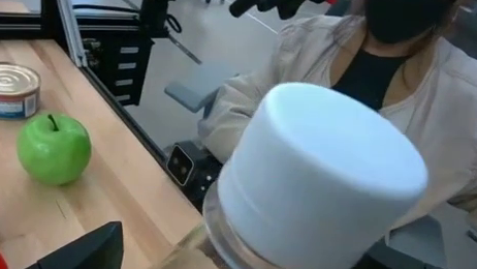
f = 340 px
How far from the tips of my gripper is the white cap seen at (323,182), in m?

0.060 m

